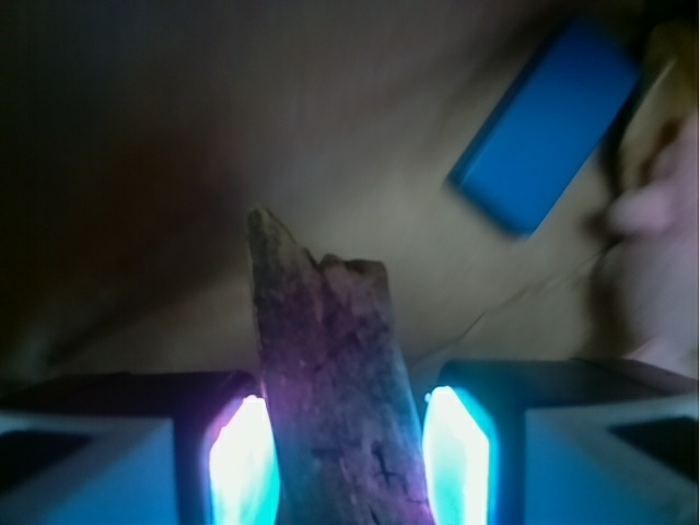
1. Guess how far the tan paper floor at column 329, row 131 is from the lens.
10.3cm.
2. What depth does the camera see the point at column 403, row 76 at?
10.1cm.
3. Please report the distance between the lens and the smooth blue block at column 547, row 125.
9.9cm.
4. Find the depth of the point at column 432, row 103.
10.7cm.
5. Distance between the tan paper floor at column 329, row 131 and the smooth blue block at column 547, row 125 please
6.2cm.
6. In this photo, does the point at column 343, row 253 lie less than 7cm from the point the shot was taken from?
Nope.
